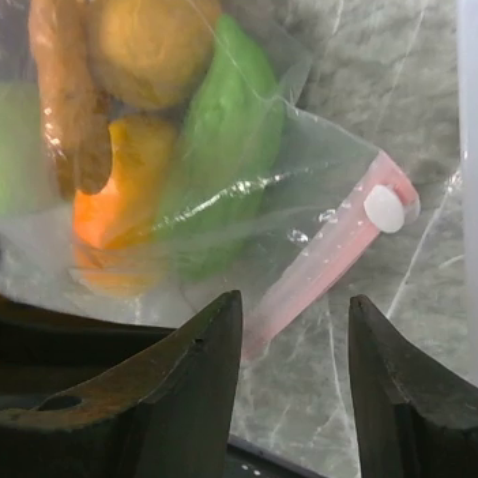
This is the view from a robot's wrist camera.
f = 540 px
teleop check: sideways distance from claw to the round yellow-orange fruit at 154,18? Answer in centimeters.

left 5.9 cm

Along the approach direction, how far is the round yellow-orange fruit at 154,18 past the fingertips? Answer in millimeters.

approx. 125 mm

